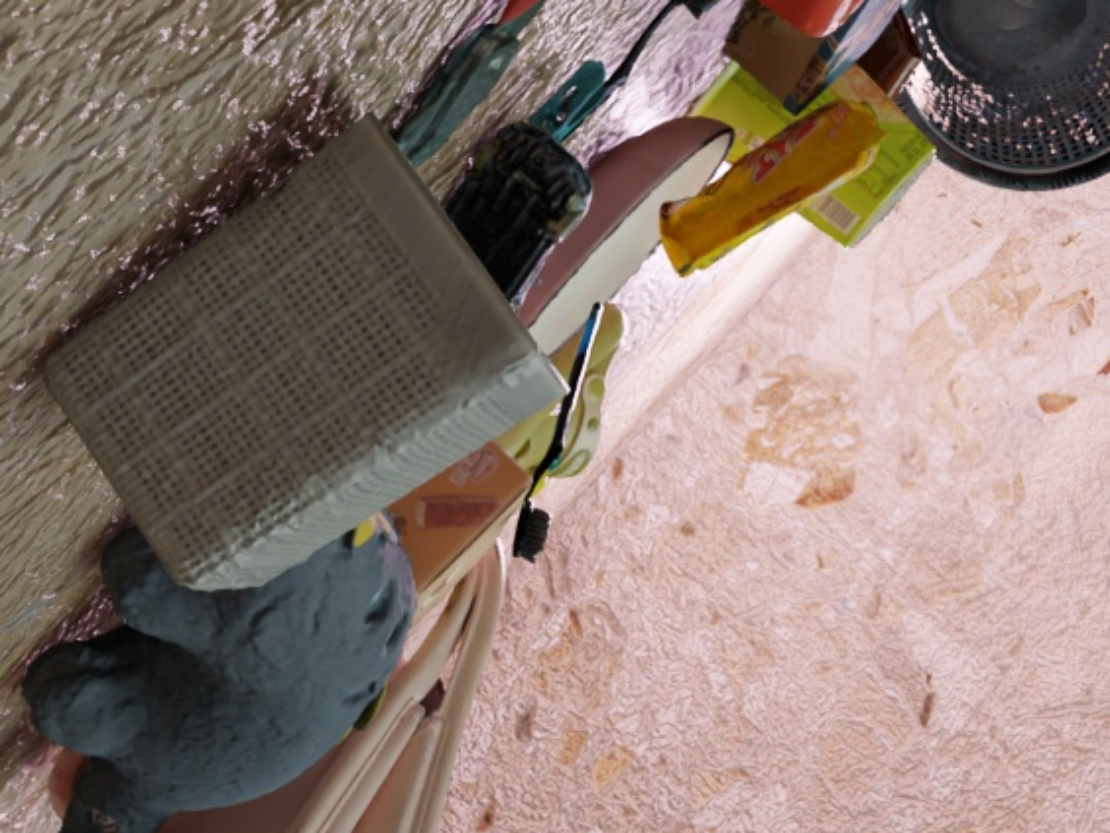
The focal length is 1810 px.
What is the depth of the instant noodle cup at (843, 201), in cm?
106.6
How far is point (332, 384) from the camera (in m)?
0.476
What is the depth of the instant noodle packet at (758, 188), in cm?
93.5
